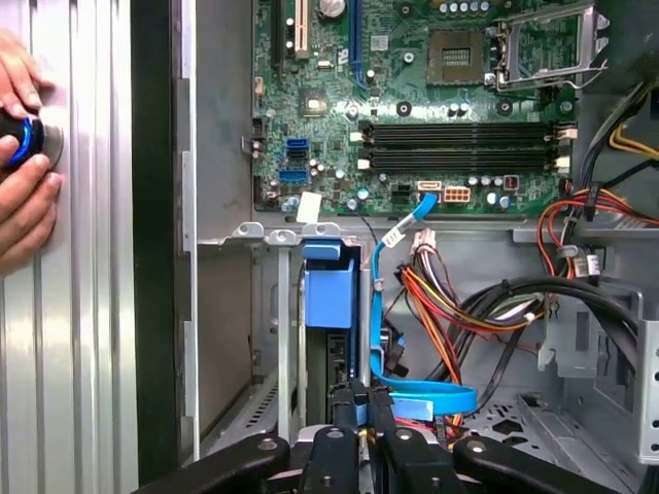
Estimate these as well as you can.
Question: Tell me how far into the scene the spot at pixel (83, 257) sits, measured from the camera. No need to be exact.
Answer: 38 cm, roughly.

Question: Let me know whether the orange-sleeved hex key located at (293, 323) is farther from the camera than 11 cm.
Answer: No orange-sleeved hex key in view, so I can't say.

Question: So how far away from us is the disk located at (331, 293) in this picture? No need to be exact.
Answer: Roughly 19 cm from the viewpoint.

